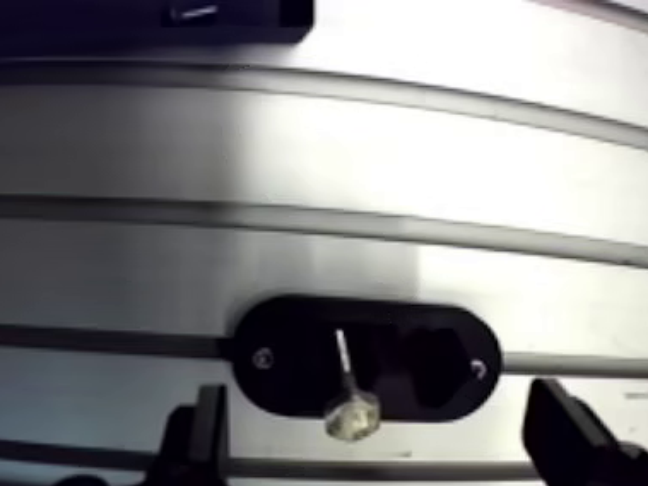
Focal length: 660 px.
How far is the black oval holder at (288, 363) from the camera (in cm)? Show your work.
Actual span ≈ 10.8 cm
Edge pixels: (224, 353), (502, 363)
Span in the image = √((502 − 224)² + (363 − 353)²) = 278 px
Distance = focal length × actual span / span in the image = 660 × 10.8 / 278 = 25.6 cm
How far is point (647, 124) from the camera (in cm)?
22.8
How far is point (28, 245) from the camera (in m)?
0.231
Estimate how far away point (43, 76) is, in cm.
21.6
